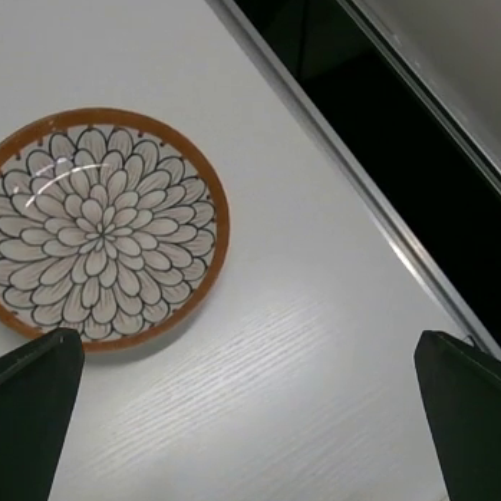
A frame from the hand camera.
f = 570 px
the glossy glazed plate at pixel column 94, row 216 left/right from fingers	Left by 12.6 centimetres.
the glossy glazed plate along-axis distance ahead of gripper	25.7 centimetres.
